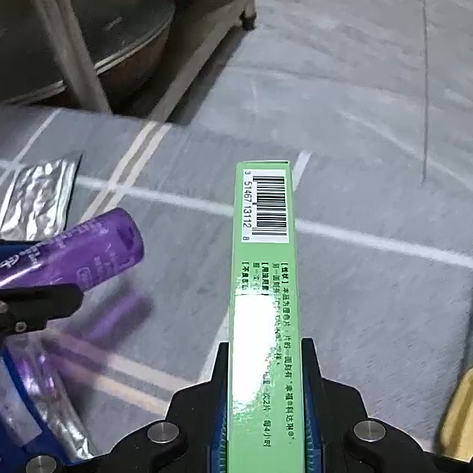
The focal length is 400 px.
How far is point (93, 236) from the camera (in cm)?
18.4
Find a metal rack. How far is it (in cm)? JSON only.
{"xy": [228, 8], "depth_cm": 67.0}
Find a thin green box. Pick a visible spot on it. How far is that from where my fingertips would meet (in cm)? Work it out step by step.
Where the fingertips would meet: pixel (272, 368), depth ≈ 12.9 cm
Thin green box: pixel (265, 375), depth ≈ 9.6 cm
Forward = object depth - fingertip depth = 9.6 - 12.9 = -3.3 cm
Right of the fingertips ≈ -0.2 cm
Down from the fingertips ≈ -0.8 cm
Distance = sqrt(forward^2 + right^2 + down^2) = sqrt((-3.3)^2 + (-0.2)^2 + (-0.8)^2) = 3.4 cm
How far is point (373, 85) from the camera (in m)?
0.70
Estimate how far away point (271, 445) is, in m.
0.09
